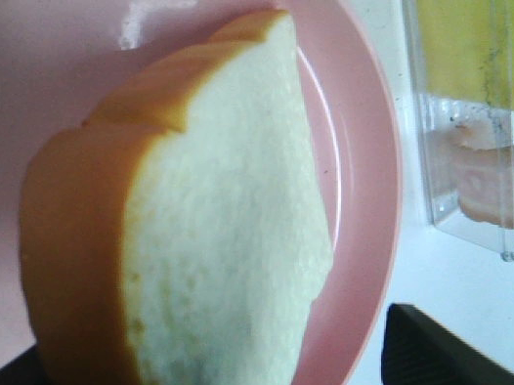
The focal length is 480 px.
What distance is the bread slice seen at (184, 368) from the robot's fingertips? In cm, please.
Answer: Looks like 4.0cm.
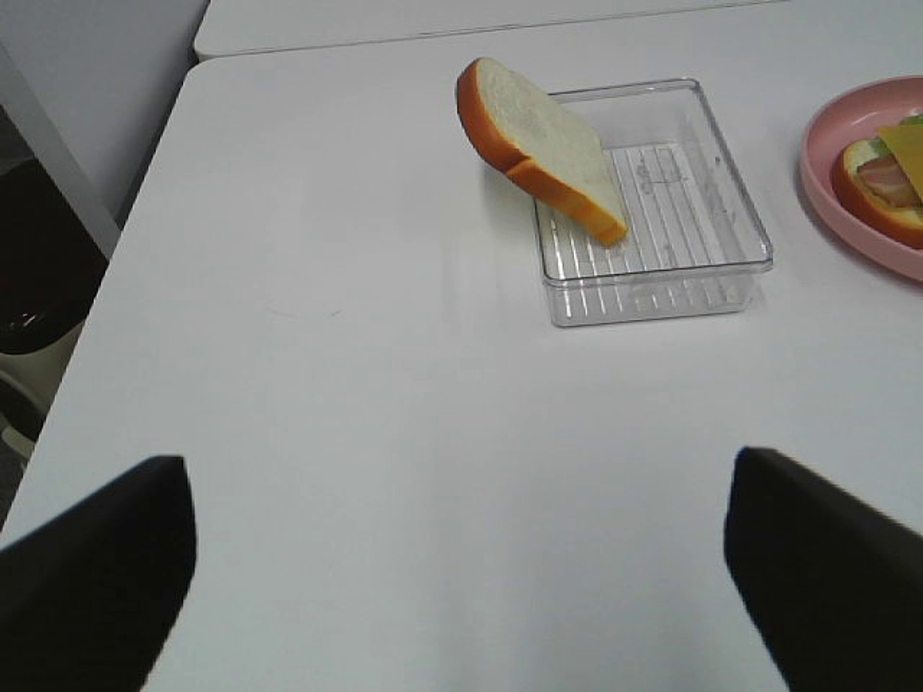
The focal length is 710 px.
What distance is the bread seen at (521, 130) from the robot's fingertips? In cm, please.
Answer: Looks like 35.7cm.
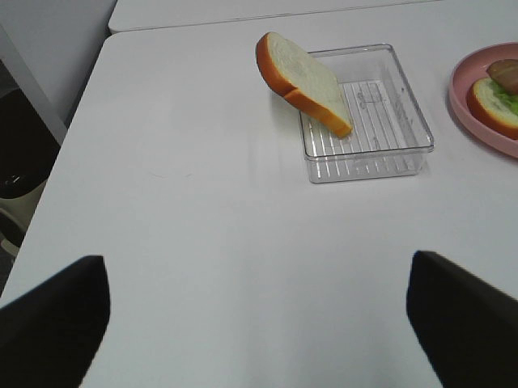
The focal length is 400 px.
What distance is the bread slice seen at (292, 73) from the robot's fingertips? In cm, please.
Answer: Looks like 35.5cm.
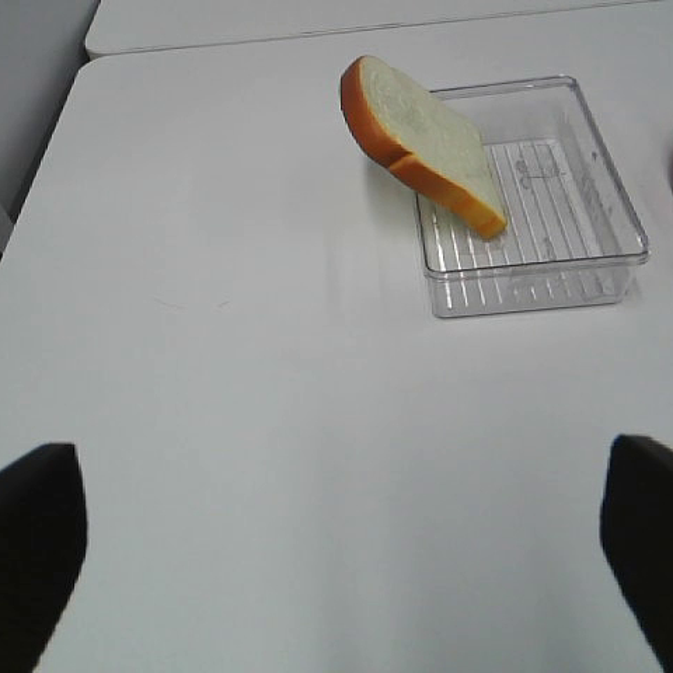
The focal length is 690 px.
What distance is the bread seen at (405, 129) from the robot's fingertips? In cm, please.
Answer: Looks like 35.3cm.
